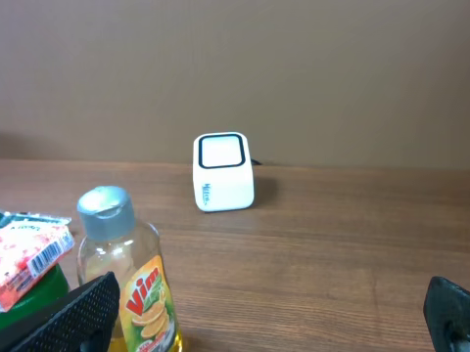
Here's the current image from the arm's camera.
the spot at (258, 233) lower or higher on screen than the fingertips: Higher
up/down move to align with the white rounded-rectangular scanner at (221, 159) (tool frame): Down by 11.4 cm
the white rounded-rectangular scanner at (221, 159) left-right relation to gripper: Left
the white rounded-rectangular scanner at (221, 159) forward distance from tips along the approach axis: 39.2 cm
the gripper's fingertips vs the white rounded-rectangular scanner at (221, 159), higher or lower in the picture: Lower
